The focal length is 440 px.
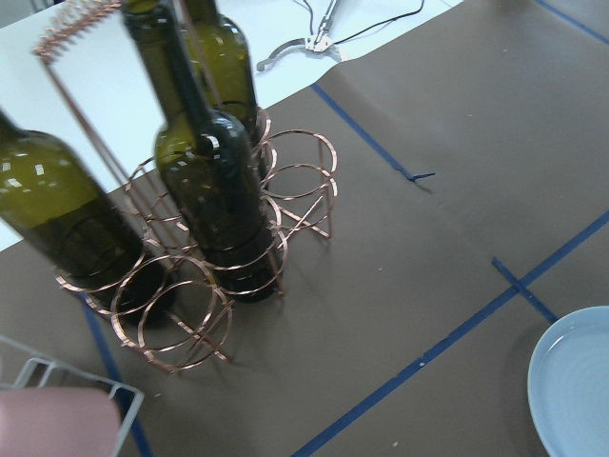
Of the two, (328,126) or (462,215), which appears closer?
(462,215)

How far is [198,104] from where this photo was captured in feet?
0.93

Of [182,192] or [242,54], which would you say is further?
[242,54]

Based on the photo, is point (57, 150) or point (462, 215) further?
point (462, 215)

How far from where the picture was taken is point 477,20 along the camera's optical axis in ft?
2.32

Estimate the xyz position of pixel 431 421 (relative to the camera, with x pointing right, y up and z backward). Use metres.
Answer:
(0.119, -0.180, -0.418)

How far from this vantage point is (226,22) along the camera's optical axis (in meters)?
0.39

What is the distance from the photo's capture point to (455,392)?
0.43 m

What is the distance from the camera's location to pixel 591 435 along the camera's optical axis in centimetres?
39.8

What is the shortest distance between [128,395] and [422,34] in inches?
25.64

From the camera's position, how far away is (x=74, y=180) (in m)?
0.34

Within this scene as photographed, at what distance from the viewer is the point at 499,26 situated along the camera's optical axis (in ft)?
2.28

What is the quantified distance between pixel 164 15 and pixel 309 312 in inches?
12.96

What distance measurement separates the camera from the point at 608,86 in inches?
24.16

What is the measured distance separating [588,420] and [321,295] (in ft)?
0.91

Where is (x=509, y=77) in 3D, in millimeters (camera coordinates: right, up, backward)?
(295, 221, -637)

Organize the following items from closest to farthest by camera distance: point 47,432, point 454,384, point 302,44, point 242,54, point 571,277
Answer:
point 47,432 → point 242,54 → point 454,384 → point 571,277 → point 302,44

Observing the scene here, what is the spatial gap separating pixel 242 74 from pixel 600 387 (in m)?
0.45

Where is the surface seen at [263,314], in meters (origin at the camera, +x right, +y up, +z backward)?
(-0.046, -0.091, -0.485)

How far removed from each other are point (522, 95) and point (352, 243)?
0.34 m

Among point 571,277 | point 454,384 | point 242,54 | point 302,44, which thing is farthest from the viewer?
point 302,44

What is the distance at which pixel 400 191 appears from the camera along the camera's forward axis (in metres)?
0.55

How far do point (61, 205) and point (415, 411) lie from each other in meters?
0.36
